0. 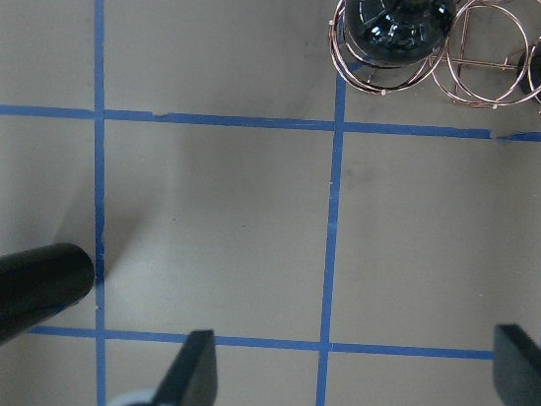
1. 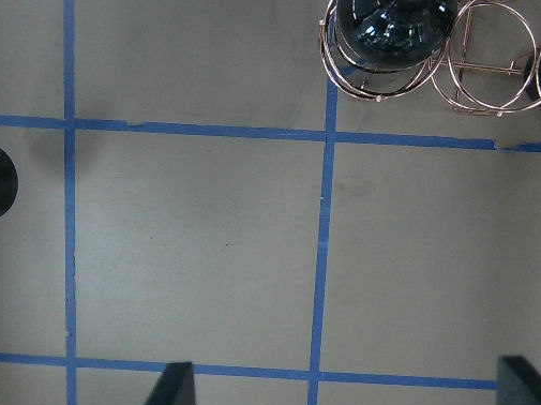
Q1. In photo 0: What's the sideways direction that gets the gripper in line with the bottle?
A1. right

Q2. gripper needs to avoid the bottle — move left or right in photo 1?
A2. left

